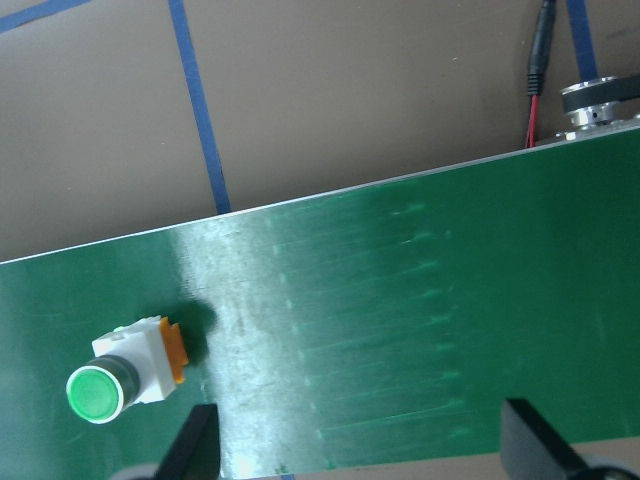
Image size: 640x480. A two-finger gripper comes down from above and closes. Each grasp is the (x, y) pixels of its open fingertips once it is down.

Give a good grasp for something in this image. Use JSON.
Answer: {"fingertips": [[108, 299], [169, 423]]}

